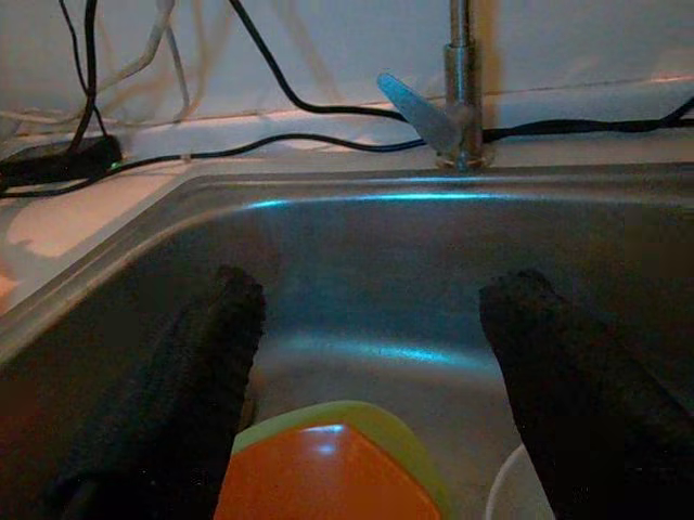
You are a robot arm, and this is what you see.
Operator: I'd like the distance from the camera to the faucet at (460, 75).
A. 12 inches B. 3 inches C. 6 inches
Robot: A. 12 inches
Operator: Report the point-to-point distance between pixel (282, 216) and the faucet at (460, 75).
A. 4 inches B. 7 inches C. 2 inches
Robot: B. 7 inches
Operator: Camera-to-pixel (13, 186) range?
A. 13 inches B. 20 inches C. 9 inches D. 6 inches
Robot: B. 20 inches
Operator: Pixel (255, 94) — depth?
A. 26 inches B. 17 inches C. 11 inches D. 41 inches
Robot: B. 17 inches
Operator: Pick the farther one: pixel (282, 216) or pixel (581, 438).
A. pixel (581, 438) B. pixel (282, 216)
Robot: B. pixel (282, 216)
